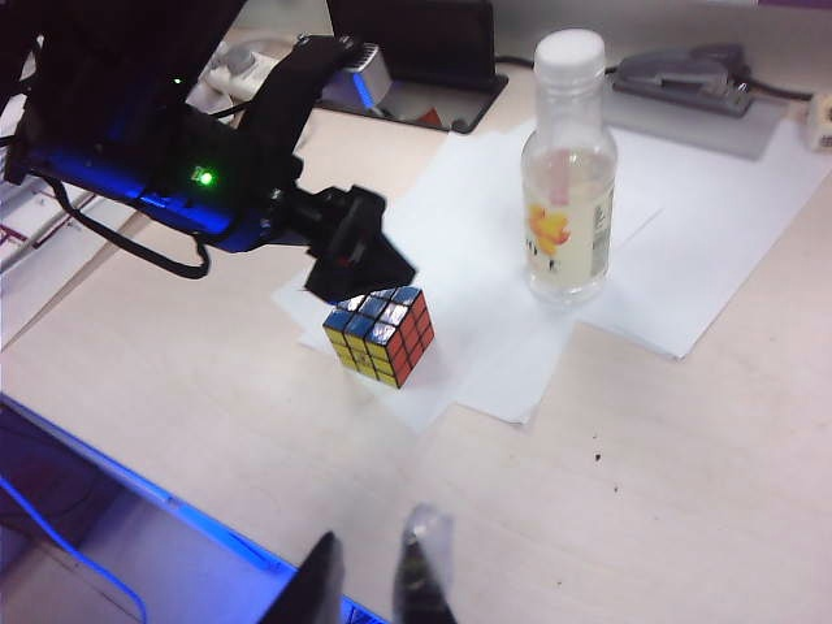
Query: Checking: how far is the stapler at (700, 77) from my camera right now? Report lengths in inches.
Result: 22.8 in.
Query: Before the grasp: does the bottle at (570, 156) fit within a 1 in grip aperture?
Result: No.
